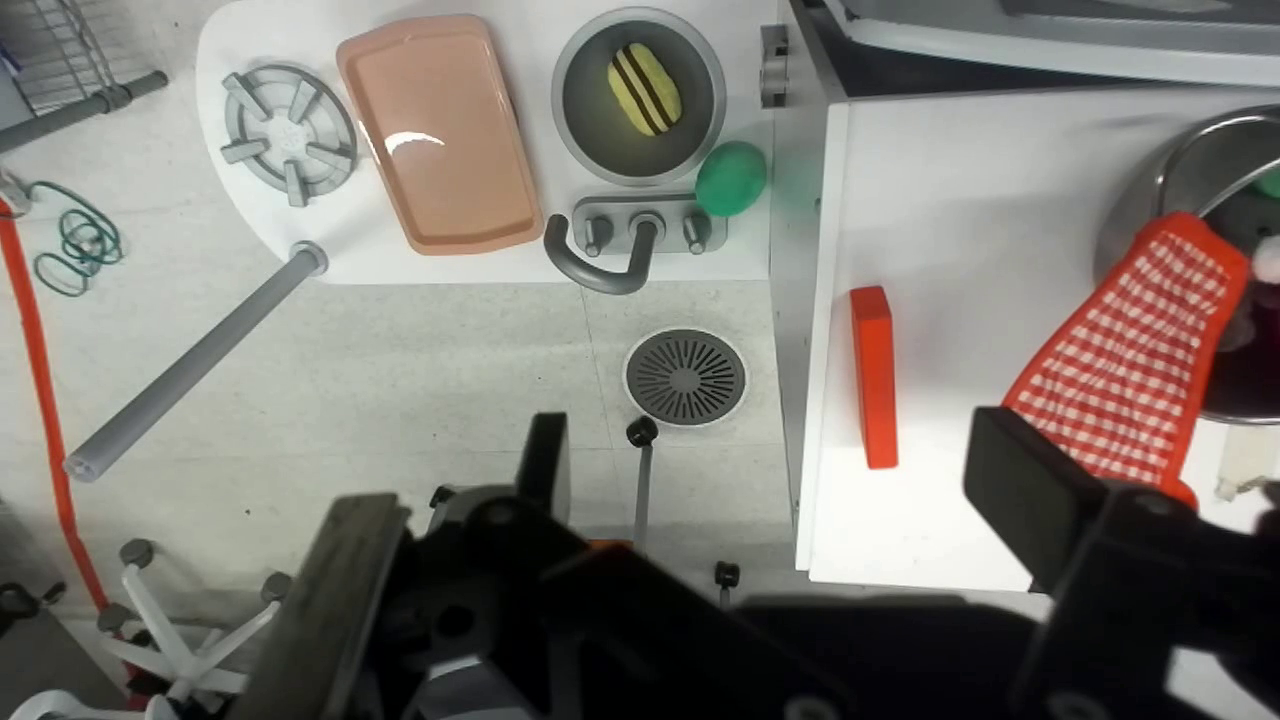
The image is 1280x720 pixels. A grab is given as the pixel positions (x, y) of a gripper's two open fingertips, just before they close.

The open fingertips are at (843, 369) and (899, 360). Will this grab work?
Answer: Yes

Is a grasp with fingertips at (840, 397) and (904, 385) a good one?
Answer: Yes

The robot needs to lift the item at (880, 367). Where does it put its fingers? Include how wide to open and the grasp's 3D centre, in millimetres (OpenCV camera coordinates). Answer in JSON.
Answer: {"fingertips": [[834, 377], [910, 369]], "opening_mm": 37, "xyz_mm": [117, 7, 368]}

